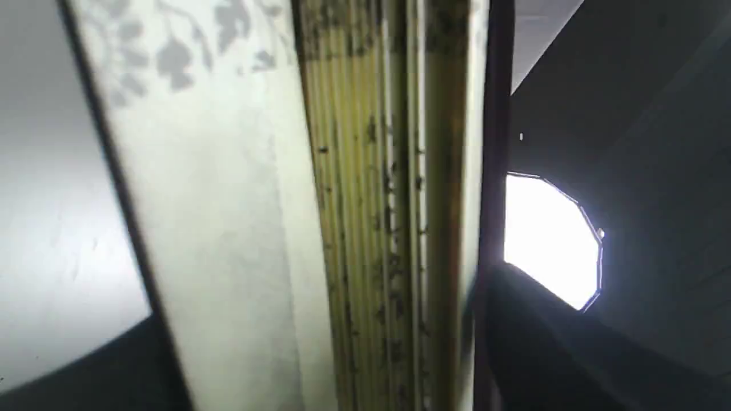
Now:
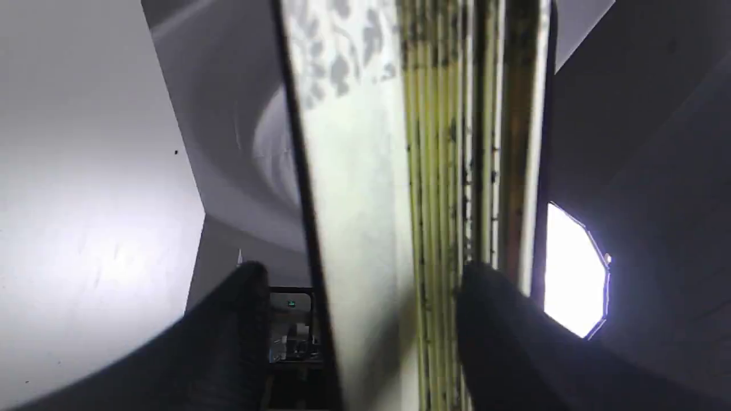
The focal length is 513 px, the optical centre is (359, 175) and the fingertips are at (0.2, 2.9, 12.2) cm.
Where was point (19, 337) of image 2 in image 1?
out of view
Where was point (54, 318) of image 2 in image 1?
[26, 315]
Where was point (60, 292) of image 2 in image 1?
[34, 288]
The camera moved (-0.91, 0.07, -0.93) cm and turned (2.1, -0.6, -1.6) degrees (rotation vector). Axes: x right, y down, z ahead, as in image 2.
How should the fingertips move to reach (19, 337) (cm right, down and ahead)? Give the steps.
Same point in image 1: out of view, so can't triangulate
Depth ≈ 27.1 cm
Right of the camera ≈ -17.8 cm
Down from the camera ≈ 8.5 cm
Offset = (right, down, depth) − fingertips = (-17.8, 8.5, 27.1) − (0.2, 2.9, 12.2) = (-18.0, 5.6, 14.9) cm
If I closed now, would that point be between the fingertips? no
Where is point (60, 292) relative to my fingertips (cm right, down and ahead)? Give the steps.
Same point in image 1: (34, 288)
Lens distortion: small
Corrected for the turn = (34, 288) rotated by (-2.1, 0.6, 1.6) degrees = (35, 298)
Disparity in x = 35 − 60 = -25 px
Pixels from centre = 35 − 359 = -324 px
Depth = (focal length × move right − pixels from centre × move ahead) ÷ disparity = (513 × (-0.91) − (-324) × (-0.93)) ÷ (-25) = (-466.83 − 301.32) ÷ (-25) = -768.15 ÷ (-25) = 30.7 cm
Right of the camera ≈ -17.7 cm
Down from the camera ≈ 6.9 cm
Offset = (right, down, depth) − fingertips = (-17.7, 6.9, 30.7) − (0.2, 2.9, 12.2) = (-17.9, 4.0, 18.5) cm
If I closed now, would that point be between the fingertips? no
